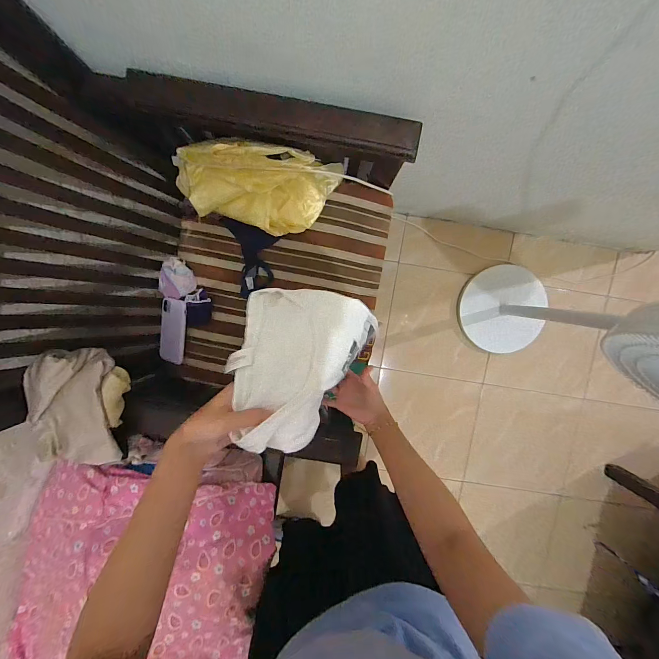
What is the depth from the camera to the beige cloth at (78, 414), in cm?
54.4
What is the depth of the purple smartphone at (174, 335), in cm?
73.2
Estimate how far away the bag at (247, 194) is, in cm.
62.6
